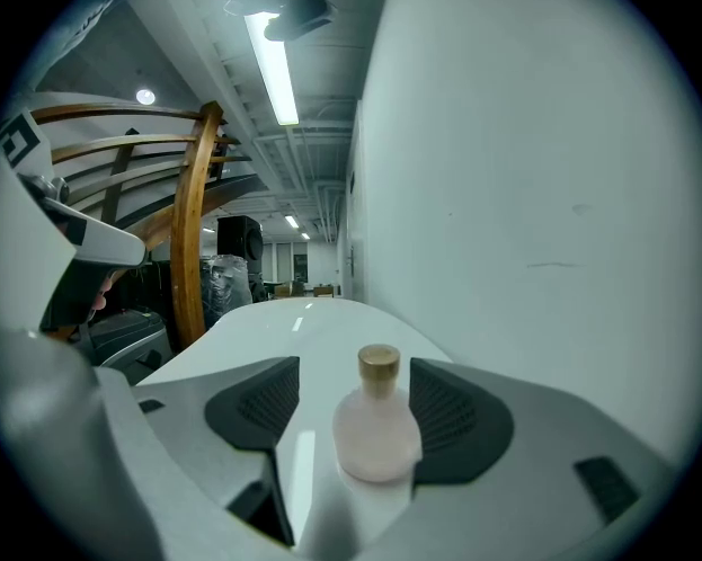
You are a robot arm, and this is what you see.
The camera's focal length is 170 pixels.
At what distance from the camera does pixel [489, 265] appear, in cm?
Pixel [489, 265] sits about 19.8 centimetres away.
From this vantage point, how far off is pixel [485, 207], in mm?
196 millimetres, roughly.
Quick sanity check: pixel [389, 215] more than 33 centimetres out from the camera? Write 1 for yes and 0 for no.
1
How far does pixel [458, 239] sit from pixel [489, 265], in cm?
About 8.0 centimetres.
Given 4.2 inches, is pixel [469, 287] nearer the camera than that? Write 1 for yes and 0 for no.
0
